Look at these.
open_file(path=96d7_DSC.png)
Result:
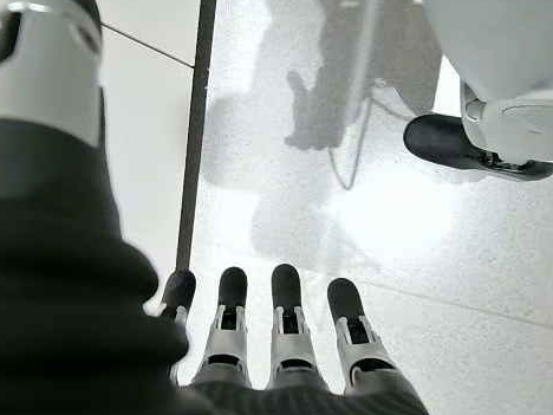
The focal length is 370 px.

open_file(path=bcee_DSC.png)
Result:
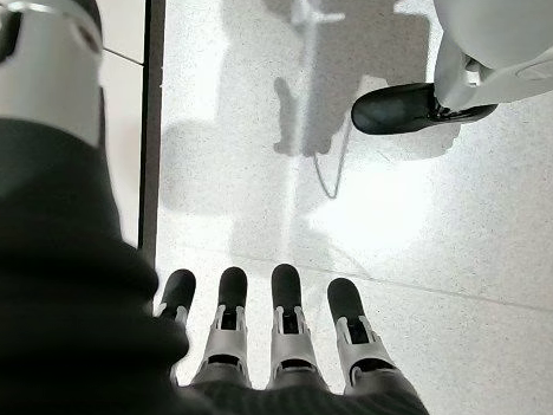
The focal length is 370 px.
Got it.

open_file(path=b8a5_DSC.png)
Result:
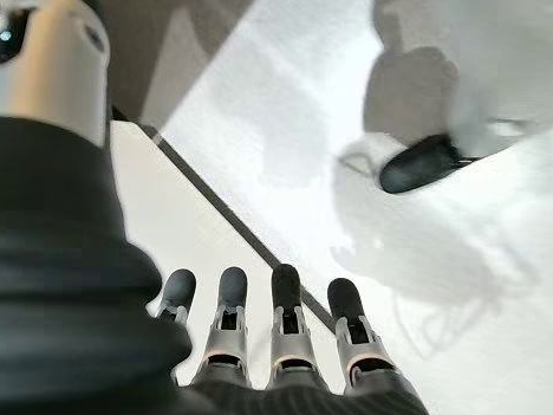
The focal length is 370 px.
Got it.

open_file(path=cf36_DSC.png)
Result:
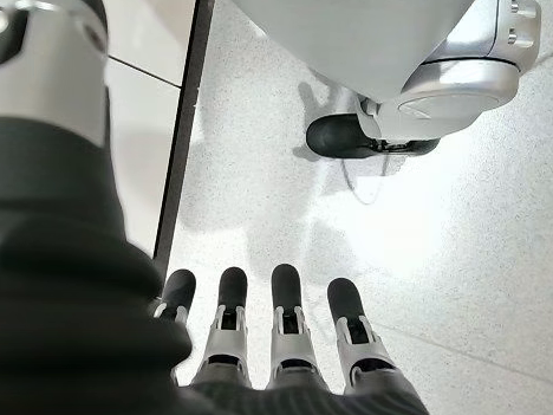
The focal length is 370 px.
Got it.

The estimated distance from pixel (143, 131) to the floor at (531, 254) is 0.559 metres.
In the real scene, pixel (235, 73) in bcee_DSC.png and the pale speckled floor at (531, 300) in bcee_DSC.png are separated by 0.548 metres, point to point.
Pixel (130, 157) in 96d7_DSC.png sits 0.458 metres from the camera.
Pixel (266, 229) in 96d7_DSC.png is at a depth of 0.637 metres.
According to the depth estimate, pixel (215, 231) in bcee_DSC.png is 0.634 metres from the camera.
